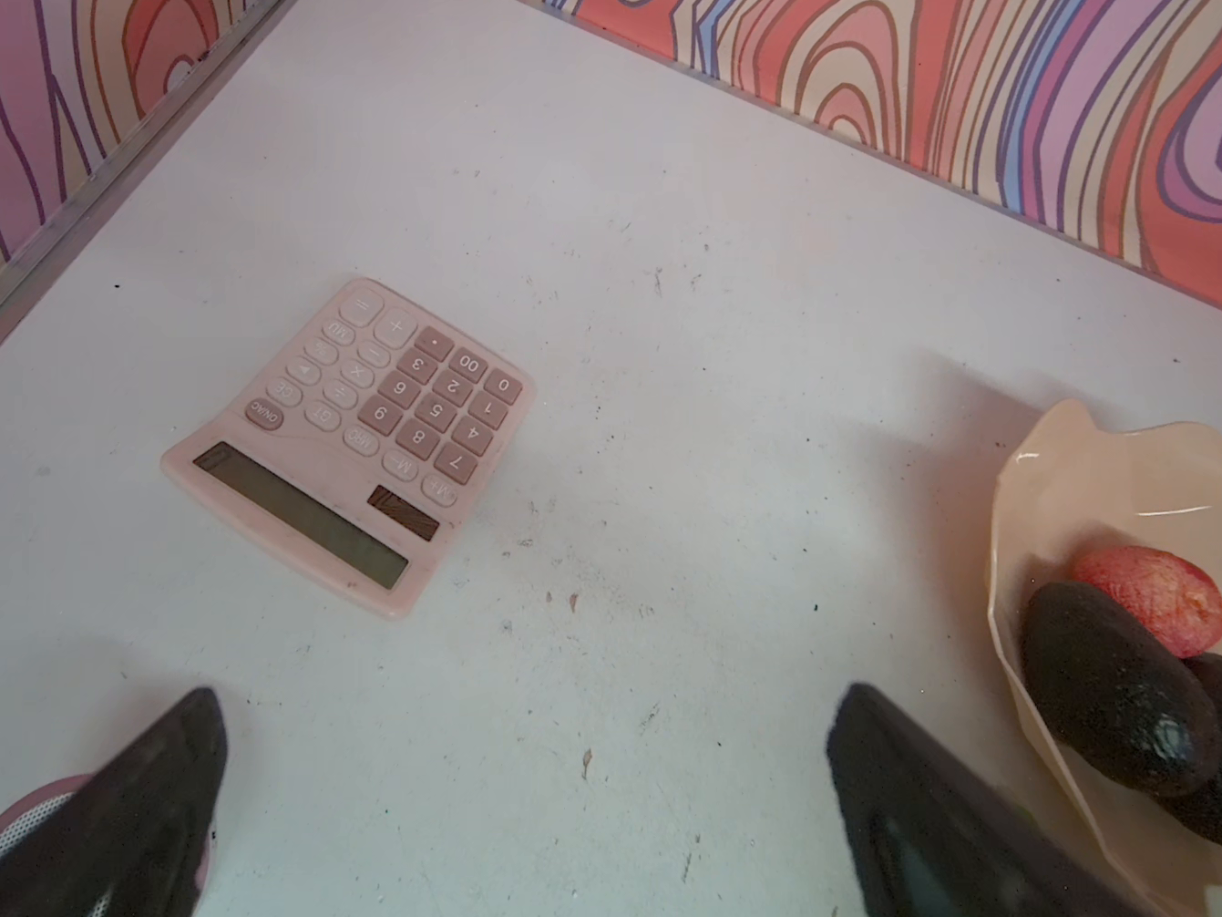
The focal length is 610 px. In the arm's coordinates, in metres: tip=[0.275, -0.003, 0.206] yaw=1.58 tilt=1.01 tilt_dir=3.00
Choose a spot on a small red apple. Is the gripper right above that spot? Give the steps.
Small red apple: pixel (1165, 591)
Spot straight below the gripper: (412, 749)
Offset right in the image ≈ 0.376 m
Offset up in the image ≈ 0.062 m
Image right, in the arm's axes = (cos(yaw), sin(yaw)) = (cos(1.58), sin(1.58)) = (-0.009, 1.000)
Image up, in the arm's axes = (-sin(yaw), cos(yaw)) = (-1.000, -0.009)
Move = offset right · image right + offset up · image up = 0.376 · (-0.009, 1.000) + 0.062 · (-1.000, -0.009) = (-0.065, 0.375) m
New position = tip + move = (0.275, -0.003) + (-0.065, 0.375) = (0.210, 0.372) m
Length of the move = √((-0.065)² + 0.375²) = 0.381 m
Lined up (within 0.02 m)? 0.381 ≥ 0.02, so no
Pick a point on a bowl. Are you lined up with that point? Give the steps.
Bowl: pixel (1092, 489)
Spot straight below the gripper: (412, 749)
Offset right in the image ≈ 0.385 m
Offset up in the image ≈ 0.120 m
Image right, in the arm's axes = (cos(yaw), sin(yaw)) = (cos(1.58), sin(1.58)) = (-0.009, 1.000)
Image up, in the arm's axes = (-sin(yaw), cos(yaw)) = (-1.000, -0.009)
Move = offset right · image right + offset up · image up = 0.385 · (-0.009, 1.000) + 0.120 · (-1.000, -0.009) = (-0.123, 0.384) m
New position = tip + move = (0.275, -0.003) + (-0.123, 0.384) = (0.152, 0.381) m
Length of the move = √((-0.123)² + 0.384²) = 0.403 m
Lined up (within 0.02 m)? 0.403 ≥ 0.02, so no
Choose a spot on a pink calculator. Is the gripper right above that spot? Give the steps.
Pink calculator: pixel (350, 454)
Spot straight below the gripper: (412, 749)
Offset right in the image ≈ -0.040 m
Offset up in the image ≈ 0.111 m
Image right, in the arm's axes = (cos(yaw), sin(yaw)) = (cos(1.58), sin(1.58)) = (-0.009, 1.000)
Image up, in the arm's axes = (-sin(yaw), cos(yaw)) = (-1.000, -0.009)
Move = offset right · image right + offset up · image up = -0.040 · (-0.009, 1.000) + 0.111 · (-1.000, -0.009) = (-0.111, -0.041) m
New position = tip + move = (0.275, -0.003) + (-0.111, -0.041) = (0.164, -0.044) m
Length of the move = √((-0.111)² + (-0.041)²) = 0.118 m
Lined up (within 0.02 m)? 0.118 ≥ 0.02, so no
